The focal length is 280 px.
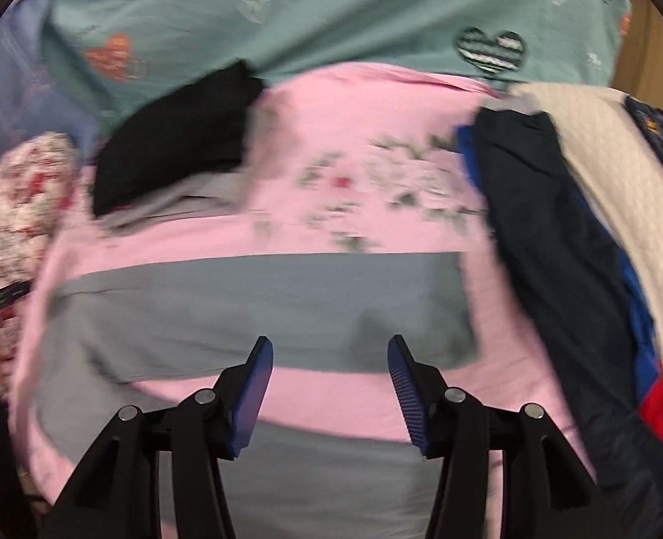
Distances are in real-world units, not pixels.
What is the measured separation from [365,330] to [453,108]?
1.146ft

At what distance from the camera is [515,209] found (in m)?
0.243

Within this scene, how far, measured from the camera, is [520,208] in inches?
9.55

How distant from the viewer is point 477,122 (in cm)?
26.3

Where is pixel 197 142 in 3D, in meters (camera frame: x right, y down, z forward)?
(-0.137, -0.130, 0.241)

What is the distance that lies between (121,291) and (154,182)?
0.151 metres

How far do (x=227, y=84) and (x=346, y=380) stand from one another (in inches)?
12.68

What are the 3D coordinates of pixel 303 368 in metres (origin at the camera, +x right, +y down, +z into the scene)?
(-0.024, 0.083, 0.224)

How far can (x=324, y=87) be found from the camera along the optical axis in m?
0.370

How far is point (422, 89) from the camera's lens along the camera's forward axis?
36.2 centimetres

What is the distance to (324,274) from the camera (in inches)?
10.40

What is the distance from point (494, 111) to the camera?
253mm

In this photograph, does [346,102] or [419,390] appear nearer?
[419,390]

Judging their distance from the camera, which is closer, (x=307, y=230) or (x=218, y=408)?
(x=218, y=408)

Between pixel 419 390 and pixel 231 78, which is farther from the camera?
pixel 231 78

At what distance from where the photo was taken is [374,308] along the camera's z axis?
0.241 metres

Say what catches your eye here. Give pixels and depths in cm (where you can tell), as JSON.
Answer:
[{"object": "pants", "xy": [263, 311], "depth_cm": 25.4}, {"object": "cream blanket", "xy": [622, 202]}, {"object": "sheet", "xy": [335, 393], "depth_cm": 21.0}]

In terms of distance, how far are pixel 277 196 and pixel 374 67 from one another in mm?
275
